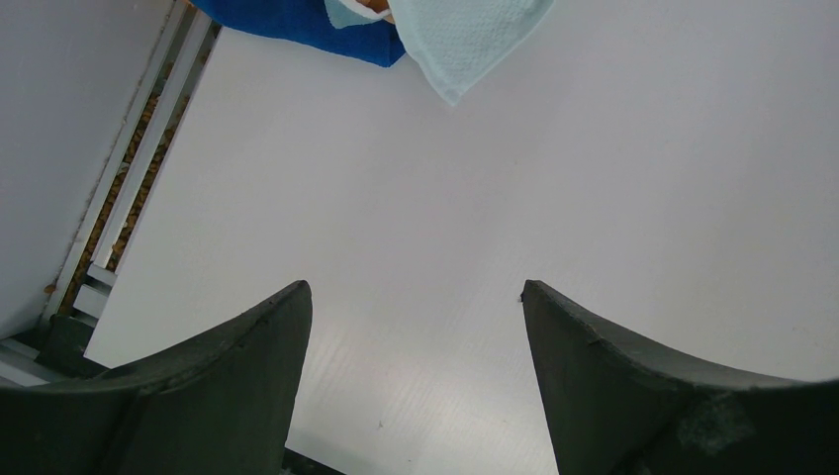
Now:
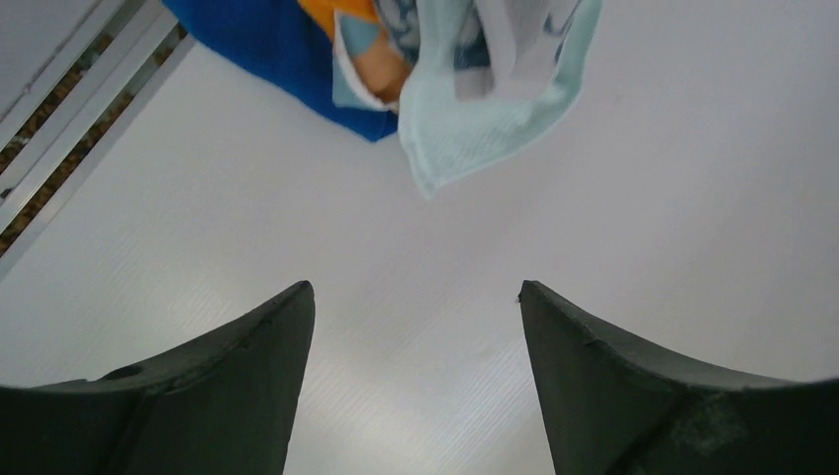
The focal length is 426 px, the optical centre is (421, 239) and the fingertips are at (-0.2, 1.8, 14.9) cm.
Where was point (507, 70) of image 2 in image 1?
out of view
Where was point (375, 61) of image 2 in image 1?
out of view
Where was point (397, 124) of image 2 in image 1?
[397, 34]
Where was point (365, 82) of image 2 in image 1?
out of view
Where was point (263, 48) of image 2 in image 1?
[267, 4]
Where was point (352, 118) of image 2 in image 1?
[359, 44]
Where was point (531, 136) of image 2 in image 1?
[538, 16]
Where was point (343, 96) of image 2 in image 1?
[338, 14]
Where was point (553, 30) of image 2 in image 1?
out of view
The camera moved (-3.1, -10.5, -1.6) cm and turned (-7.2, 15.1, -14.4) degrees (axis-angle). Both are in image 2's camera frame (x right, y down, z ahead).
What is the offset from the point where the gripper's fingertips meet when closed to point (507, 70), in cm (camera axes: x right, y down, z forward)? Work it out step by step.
Match in image 1: out of view, so can't triangulate
Depth by eye ≈ 20.7 cm
Right of the camera = (x − centre x) × depth ÷ focal length = (507 − 421) × 20.7 ÷ 426 = 4.2 cm
Down from the camera = (y − centre y) × depth ÷ focal length = (70 − 239) × 20.7 ÷ 426 = -8.2 cm
From the fingertips = (right, down, depth) − fingertips = (4.2, -8.2, 20.7) − (-0.2, 1.8, 14.9) = (4.4, -10.0, 5.8) cm
Between the fingers? no
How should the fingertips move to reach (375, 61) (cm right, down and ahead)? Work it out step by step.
Match in image 1: out of view, so can't triangulate
Depth by eye ≈ 23.5 cm
Right of the camera = (x − centre x) × depth ÷ focal length = (375 − 421) × 23.5 ÷ 426 = -2.5 cm
Down from the camera = (y − centre y) × depth ÷ focal length = (61 − 239) × 23.5 ÷ 426 = -9.8 cm
From the fingertips = (right, down, depth) − fingertips = (-2.5, -9.8, 23.5) − (-0.2, 1.8, 14.9) = (-2.3, -11.6, 8.6) cm
Between the fingers? no
